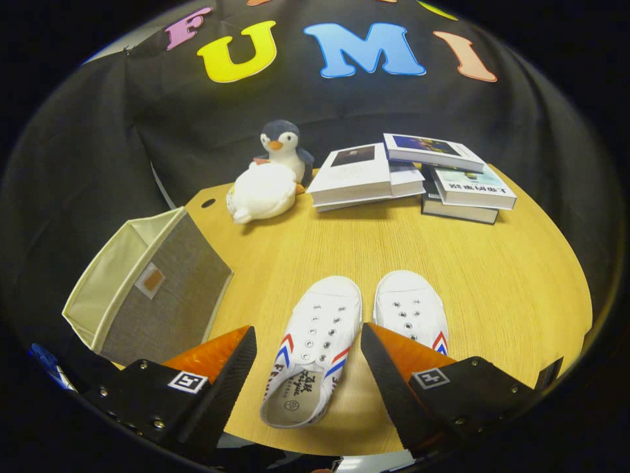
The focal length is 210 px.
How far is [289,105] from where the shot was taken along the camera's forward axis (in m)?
0.612

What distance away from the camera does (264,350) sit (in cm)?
25.3

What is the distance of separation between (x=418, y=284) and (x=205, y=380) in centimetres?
24.3

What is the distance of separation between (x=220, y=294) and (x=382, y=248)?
30.0 centimetres

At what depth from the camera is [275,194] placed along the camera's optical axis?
0.449m

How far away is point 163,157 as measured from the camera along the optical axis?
782 millimetres

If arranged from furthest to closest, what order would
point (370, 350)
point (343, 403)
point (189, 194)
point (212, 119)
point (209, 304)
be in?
1. point (189, 194)
2. point (212, 119)
3. point (209, 304)
4. point (343, 403)
5. point (370, 350)

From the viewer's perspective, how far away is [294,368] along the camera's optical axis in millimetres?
175

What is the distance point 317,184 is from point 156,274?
0.343 metres

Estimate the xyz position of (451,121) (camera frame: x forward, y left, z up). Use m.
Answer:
(0.538, -0.482, 0.468)

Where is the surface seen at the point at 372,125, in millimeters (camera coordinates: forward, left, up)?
(629, -199, 438)

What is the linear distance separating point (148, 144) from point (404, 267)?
118.1 cm

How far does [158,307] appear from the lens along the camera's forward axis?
0.677 feet

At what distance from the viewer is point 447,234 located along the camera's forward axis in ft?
1.114

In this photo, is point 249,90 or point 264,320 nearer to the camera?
point 264,320

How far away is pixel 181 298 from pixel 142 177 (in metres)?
0.941

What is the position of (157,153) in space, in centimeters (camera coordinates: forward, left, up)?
(76.2, 75.2, 47.4)

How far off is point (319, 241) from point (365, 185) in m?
0.146

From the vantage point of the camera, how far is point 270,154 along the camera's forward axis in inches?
20.78

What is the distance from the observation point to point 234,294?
348mm

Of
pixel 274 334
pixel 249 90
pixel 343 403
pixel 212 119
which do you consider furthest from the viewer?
pixel 212 119

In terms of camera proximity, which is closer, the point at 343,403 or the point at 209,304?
the point at 343,403

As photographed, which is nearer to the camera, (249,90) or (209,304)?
(209,304)
